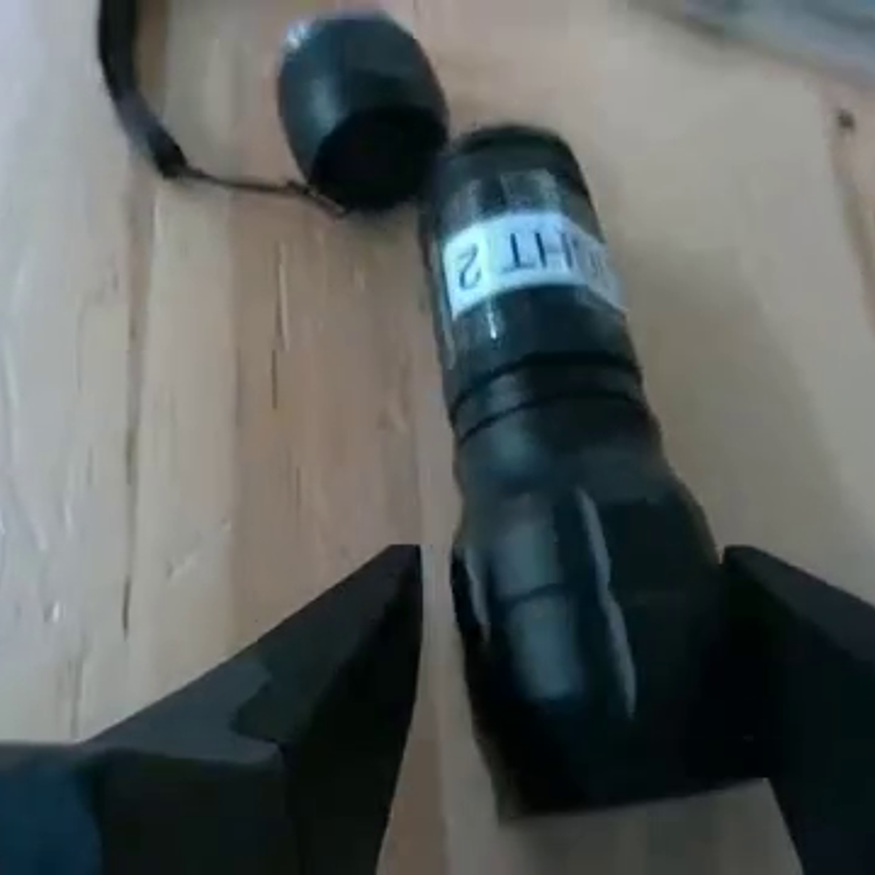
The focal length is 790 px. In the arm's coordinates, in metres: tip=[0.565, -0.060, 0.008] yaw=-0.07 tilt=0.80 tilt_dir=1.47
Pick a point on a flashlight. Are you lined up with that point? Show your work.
Flashlight: pixel (552, 463)
Spot straight below the gripper: (570, 580)
Gap right in the picture: about -0.003 m
Gap up in the picture: about 0.011 m
Picture right, in the arm's axes = (cos(yaw), sin(yaw)) = (cos(-0.07), sin(-0.07)) = (0.998, -0.070)
Picture up, in the arm's axes = (-sin(yaw), cos(yaw)) = (0.070, 0.998)
Move = gap right * picture right + gap up * picture up = -0.003 * (0.998, -0.070) + 0.011 * (0.070, 0.998) = (-0.002, 0.011) m
Goal = tip + move = (0.565, -0.060) + (-0.002, 0.011) = (0.563, -0.049) m
Length of the move = sqrt((-0.002)^2 + 0.011^2) = 0.011 m
Lined up (within 0.02 m)? 0.011 < 0.02, so yes
